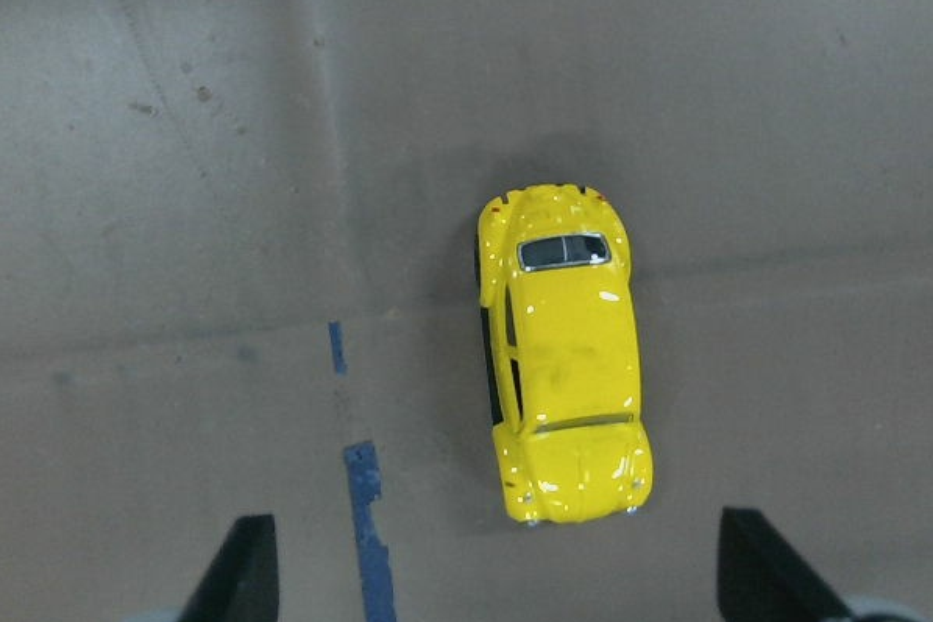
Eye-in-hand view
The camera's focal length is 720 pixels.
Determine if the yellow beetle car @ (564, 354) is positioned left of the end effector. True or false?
False.
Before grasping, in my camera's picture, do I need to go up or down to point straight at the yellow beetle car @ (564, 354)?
In the picture, up.
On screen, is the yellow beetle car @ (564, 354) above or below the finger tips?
In the picture, the yellow beetle car @ (564, 354) is above the finger tips.
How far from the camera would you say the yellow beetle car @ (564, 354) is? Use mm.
Roughly 203 mm.
